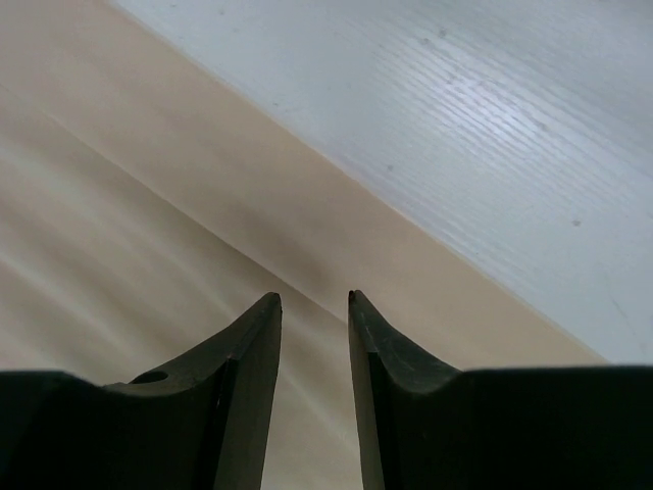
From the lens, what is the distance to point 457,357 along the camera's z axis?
0.653 feet

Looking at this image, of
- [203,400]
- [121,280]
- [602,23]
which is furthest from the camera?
[121,280]

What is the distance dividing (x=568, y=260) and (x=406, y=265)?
7.4 centimetres

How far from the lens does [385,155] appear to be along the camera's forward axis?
18.0 centimetres

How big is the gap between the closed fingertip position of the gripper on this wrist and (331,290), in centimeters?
4.7

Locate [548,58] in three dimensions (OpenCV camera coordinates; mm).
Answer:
(91, -78, 164)

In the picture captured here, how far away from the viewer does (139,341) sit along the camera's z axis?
215mm

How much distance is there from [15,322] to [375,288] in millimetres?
199

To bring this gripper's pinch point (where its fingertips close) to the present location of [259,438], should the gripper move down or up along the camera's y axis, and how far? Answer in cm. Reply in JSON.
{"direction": "down", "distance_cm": 3.0}

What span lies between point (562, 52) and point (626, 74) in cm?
2.7

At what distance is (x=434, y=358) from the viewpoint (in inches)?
3.36

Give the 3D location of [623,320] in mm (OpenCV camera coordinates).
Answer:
(139, 34, 187)

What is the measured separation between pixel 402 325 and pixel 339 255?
46 mm

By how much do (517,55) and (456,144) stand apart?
0.04m

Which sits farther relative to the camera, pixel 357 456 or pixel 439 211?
pixel 357 456

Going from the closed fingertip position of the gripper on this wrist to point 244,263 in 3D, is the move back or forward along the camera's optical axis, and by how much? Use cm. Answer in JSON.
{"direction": "forward", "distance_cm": 4.8}

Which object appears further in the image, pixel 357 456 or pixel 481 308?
pixel 357 456

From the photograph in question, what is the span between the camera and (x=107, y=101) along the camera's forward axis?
185mm

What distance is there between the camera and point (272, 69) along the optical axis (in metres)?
0.18

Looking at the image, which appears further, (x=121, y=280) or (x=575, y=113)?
(x=121, y=280)

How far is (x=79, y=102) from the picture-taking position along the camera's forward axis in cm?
18.6

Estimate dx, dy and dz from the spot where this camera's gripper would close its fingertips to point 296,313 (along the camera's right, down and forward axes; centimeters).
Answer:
(-1.1, 1.3, 5.2)

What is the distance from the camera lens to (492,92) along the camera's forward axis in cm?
16.9

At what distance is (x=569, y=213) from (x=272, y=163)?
13.5 cm

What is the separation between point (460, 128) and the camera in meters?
0.17

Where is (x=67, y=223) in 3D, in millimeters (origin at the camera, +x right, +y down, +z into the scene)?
(-132, -13, 203)

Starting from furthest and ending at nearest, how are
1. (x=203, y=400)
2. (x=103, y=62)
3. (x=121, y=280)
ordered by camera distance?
(x=121, y=280), (x=103, y=62), (x=203, y=400)
